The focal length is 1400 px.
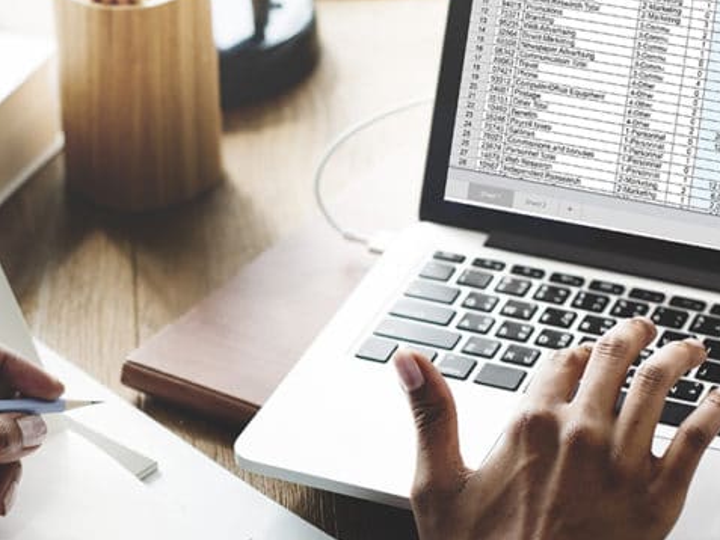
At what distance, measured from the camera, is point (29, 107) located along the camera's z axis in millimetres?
1162

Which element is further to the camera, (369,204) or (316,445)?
(369,204)

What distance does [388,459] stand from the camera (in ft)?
2.69

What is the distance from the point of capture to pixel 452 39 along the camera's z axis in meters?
0.95

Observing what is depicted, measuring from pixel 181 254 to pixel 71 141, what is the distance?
14cm

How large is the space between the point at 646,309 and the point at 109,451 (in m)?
0.36

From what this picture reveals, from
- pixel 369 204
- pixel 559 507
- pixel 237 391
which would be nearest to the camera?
pixel 559 507

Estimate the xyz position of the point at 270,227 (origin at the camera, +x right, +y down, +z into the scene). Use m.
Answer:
(-0.07, -0.03, 1.13)

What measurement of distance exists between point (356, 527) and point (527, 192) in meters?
0.27

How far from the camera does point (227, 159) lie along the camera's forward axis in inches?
48.1

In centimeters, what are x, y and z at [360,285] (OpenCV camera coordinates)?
(0, 1, 97)

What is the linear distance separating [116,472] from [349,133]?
0.46 m

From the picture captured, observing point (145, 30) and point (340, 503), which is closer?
point (340, 503)

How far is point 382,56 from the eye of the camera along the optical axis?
1.39 metres

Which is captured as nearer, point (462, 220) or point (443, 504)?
point (443, 504)

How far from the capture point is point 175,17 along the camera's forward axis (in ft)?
3.48

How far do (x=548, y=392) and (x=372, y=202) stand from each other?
1.23 ft

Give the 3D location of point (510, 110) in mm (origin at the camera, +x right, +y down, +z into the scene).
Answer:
(102, -108, 949)

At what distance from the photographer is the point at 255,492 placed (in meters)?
0.84

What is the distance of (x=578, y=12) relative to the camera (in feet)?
3.04

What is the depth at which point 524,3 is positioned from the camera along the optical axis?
933mm

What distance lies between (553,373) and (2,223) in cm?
52

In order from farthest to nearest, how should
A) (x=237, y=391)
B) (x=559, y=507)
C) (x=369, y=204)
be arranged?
1. (x=369, y=204)
2. (x=237, y=391)
3. (x=559, y=507)
